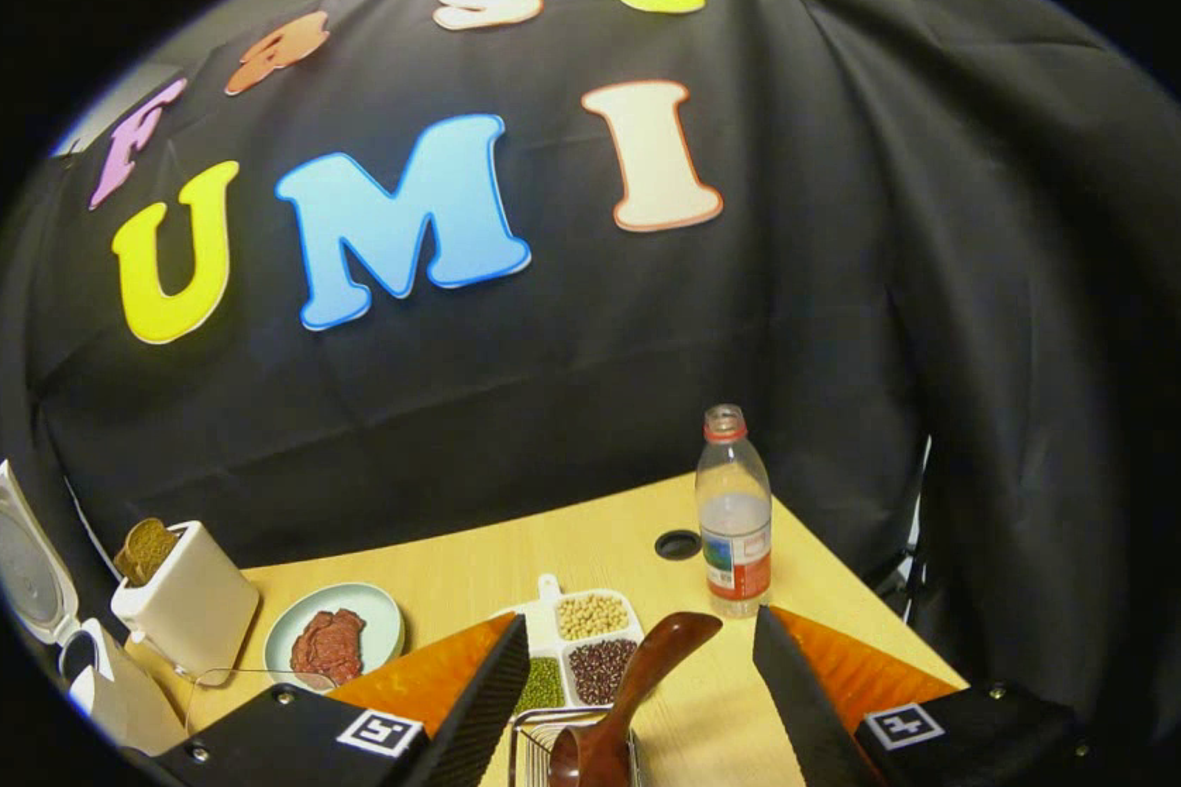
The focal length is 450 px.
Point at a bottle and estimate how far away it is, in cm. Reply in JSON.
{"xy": [730, 473], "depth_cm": 31.4}
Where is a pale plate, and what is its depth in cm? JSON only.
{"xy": [355, 597], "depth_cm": 43.8}
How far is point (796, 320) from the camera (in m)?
0.656
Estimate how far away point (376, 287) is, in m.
0.527
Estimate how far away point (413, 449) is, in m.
0.611
